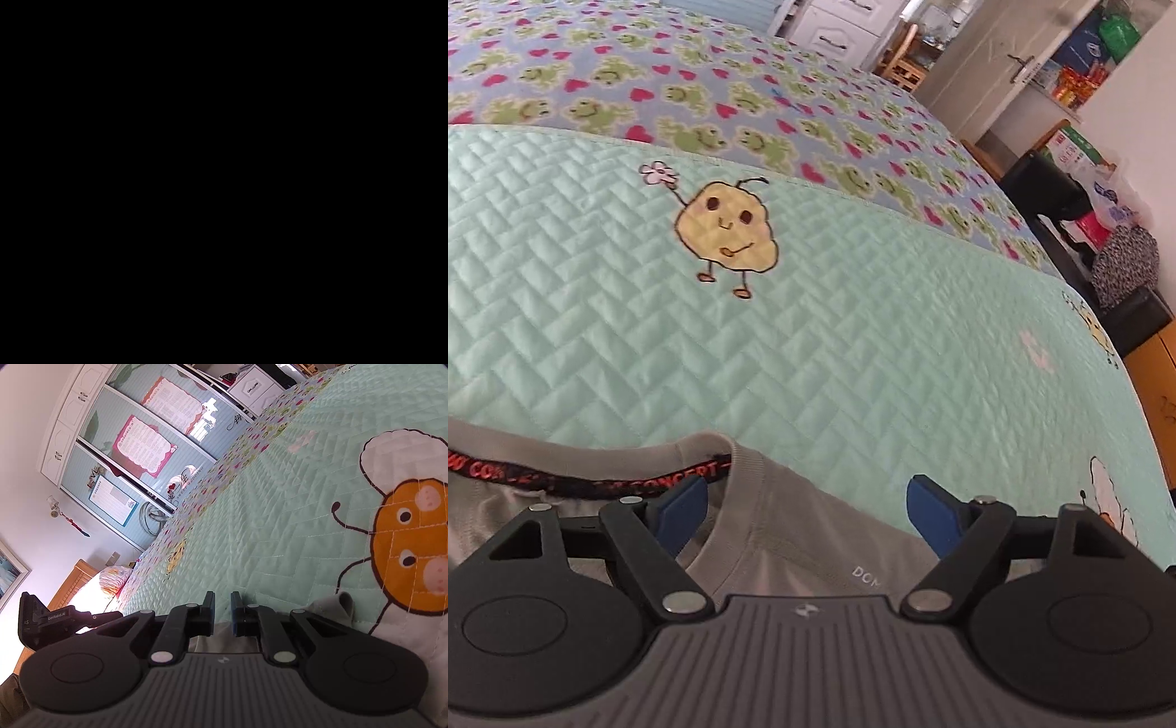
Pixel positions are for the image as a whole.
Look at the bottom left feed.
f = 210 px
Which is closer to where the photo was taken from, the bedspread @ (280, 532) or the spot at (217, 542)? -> Should be the bedspread @ (280, 532).
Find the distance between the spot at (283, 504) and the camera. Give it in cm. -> 17.4 centimeters or so.
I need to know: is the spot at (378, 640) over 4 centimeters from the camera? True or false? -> True
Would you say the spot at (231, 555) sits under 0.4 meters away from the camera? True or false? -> True
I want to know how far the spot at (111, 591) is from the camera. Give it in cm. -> Depth: 137.0 centimeters.
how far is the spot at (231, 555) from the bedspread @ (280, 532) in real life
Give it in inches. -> Somewhere around 2.5 inches.
